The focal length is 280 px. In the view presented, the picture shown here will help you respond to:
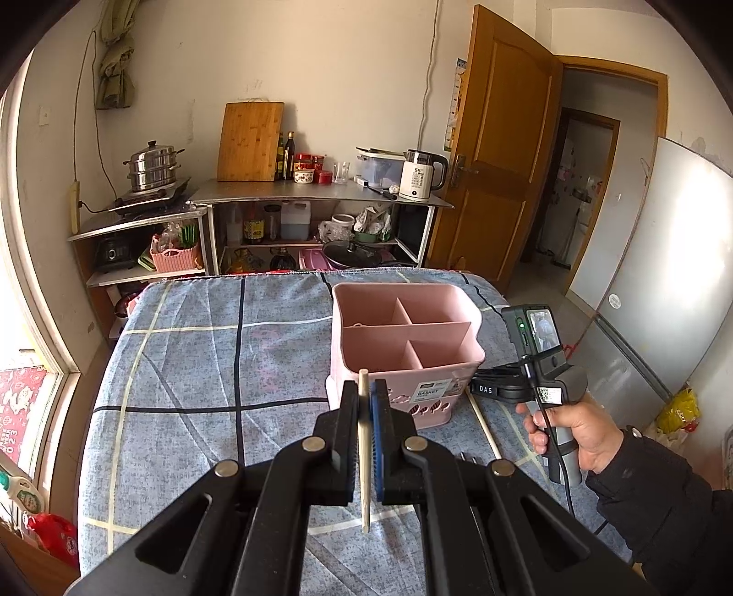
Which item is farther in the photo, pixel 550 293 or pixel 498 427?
pixel 550 293

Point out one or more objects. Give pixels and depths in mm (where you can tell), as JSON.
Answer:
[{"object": "blue checked tablecloth", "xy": [192, 349], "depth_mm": 356}, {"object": "pale chopstick", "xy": [364, 454]}, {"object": "pink utensil caddy", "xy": [403, 339], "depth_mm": 283}]

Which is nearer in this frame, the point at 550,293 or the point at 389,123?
the point at 389,123

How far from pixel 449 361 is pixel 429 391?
6.3cm

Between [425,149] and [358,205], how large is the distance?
22.45 inches

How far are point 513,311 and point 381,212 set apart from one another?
55.27 inches

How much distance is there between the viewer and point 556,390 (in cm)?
21.6

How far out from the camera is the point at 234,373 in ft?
1.097

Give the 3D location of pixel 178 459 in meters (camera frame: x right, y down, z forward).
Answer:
(-0.196, 0.153, 0.225)

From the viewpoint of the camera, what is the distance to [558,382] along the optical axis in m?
0.216

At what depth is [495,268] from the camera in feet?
5.939

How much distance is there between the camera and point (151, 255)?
3.266ft

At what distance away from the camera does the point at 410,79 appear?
46.99 inches

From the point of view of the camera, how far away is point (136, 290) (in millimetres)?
1127

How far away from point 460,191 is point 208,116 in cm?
141.8

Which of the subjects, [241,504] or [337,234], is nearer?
[241,504]

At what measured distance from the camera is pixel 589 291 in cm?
216.3

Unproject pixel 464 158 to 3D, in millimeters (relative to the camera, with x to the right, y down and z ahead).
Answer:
(539, -822, 1248)
